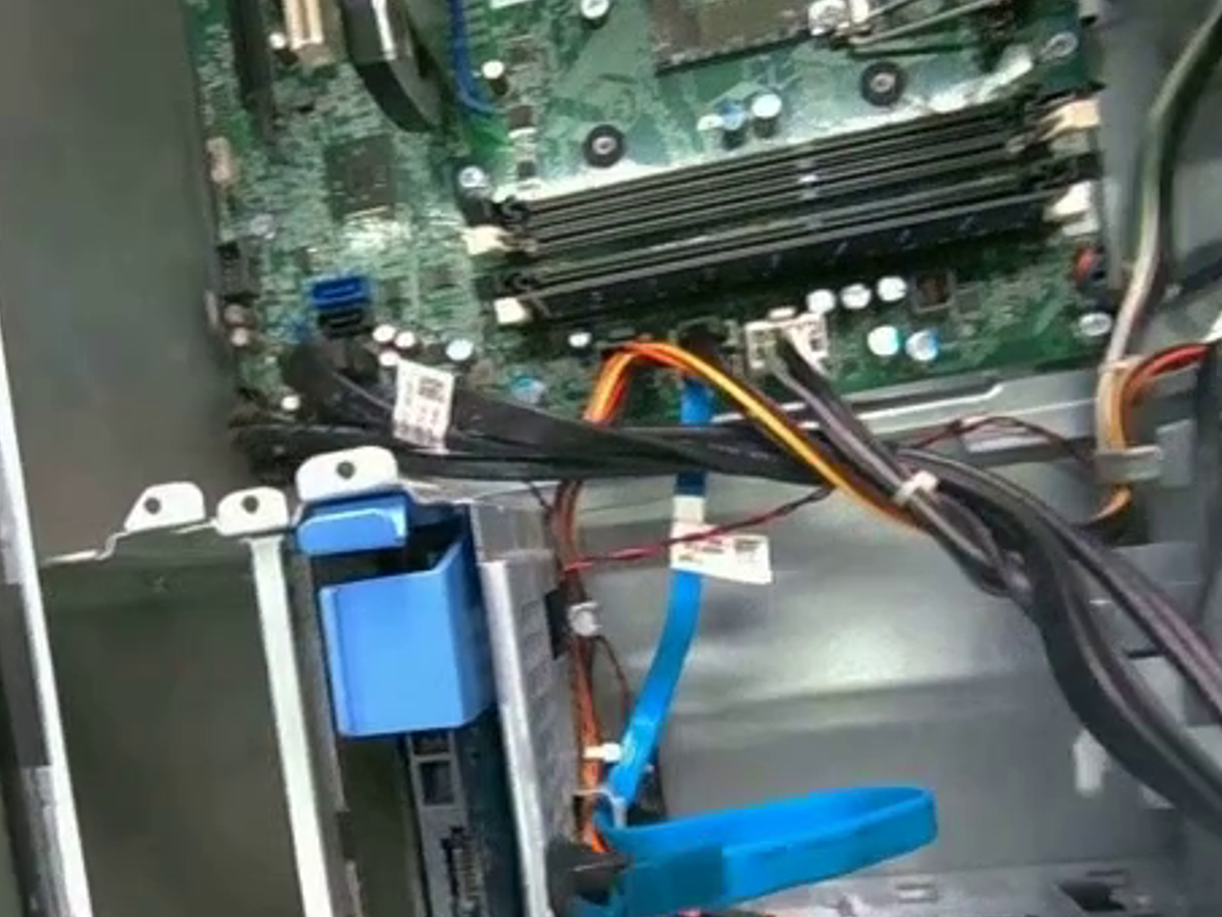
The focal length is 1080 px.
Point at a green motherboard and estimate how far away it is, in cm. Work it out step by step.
Location: (639, 147)
Opposite edges: (212, 177), (1093, 177)
Size in pixels = 1093 - 212 = 881 px
Physical size ≈ 24.3 cm
Depth = focal length · physical size / size in pixels = 1080 · 24.3 / 881 = 29.8 cm
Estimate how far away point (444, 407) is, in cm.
24.8
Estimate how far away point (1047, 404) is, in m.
0.289
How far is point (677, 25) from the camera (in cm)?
29.8
